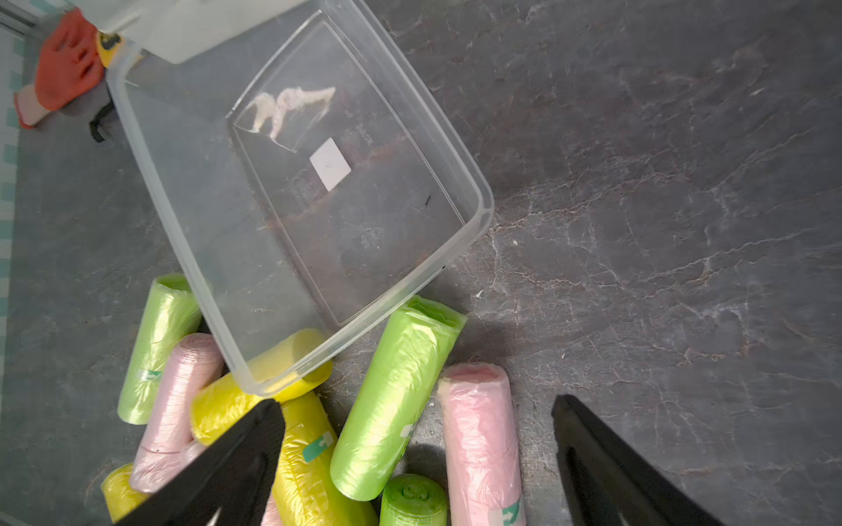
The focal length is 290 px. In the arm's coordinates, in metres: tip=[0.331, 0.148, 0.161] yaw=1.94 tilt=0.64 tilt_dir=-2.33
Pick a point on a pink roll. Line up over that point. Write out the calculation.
Pink roll: pixel (475, 393)
Going straight down, the gripper lands at: (473, 343)
Gap right in the image: about 0.005 m
Gap up in the image: about -0.022 m
Image right, in the arm's axes = (cos(yaw), sin(yaw)) = (cos(1.94), sin(1.94)) = (-0.361, 0.933)
Image up, in the arm's axes = (-sin(yaw), cos(yaw)) = (-0.933, -0.361)
Move = gap right * image right + gap up * image up = 0.005 * (-0.361, 0.933) + (-0.022) * (-0.933, -0.361) = (0.019, 0.013) m
Goal = tip + move = (0.331, 0.148) + (0.019, 0.013) = (0.350, 0.161) m
Distance to move = sqrt(0.019^2 + 0.013^2) = 0.023 m
Lined up before the move (within 0.02 m)? 0.023 >= 0.02, so no
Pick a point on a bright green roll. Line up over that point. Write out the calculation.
Bright green roll: pixel (413, 495)
Going straight down, the gripper lands at: (473, 343)
Gap right in the image: about -0.044 m
Gap up in the image: about -0.106 m
Image right, in the arm's axes = (cos(yaw), sin(yaw)) = (cos(1.94), sin(1.94)) = (-0.361, 0.933)
Image up, in the arm's axes = (-sin(yaw), cos(yaw)) = (-0.933, -0.361)
Move = gap right * image right + gap up * image up = -0.044 * (-0.361, 0.933) + (-0.106) * (-0.933, -0.361) = (0.115, -0.003) m
Goal = tip + move = (0.331, 0.148) + (0.115, -0.003) = (0.446, 0.145) m
Distance to move = sqrt(0.115^2 + (-0.003)^2) = 0.115 m
Lined up before the move (within 0.02 m)? 0.115 >= 0.02, so no
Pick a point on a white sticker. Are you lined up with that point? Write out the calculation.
White sticker: pixel (331, 167)
Going straight down, the gripper lands at: (473, 343)
Gap right in the image: about -0.134 m
Gap up in the image: about 0.149 m
Image right, in the arm's axes = (cos(yaw), sin(yaw)) = (cos(1.94), sin(1.94)) = (-0.361, 0.933)
Image up, in the arm's axes = (-sin(yaw), cos(yaw)) = (-0.933, -0.361)
Move = gap right * image right + gap up * image up = -0.134 * (-0.361, 0.933) + 0.149 * (-0.933, -0.361) = (-0.091, -0.179) m
Goal = tip + move = (0.331, 0.148) + (-0.091, -0.179) = (0.240, -0.031) m
Distance to move = sqrt((-0.091)^2 + (-0.179)^2) = 0.201 m
Lined up (within 0.02 m)? 0.201 >= 0.02, so no
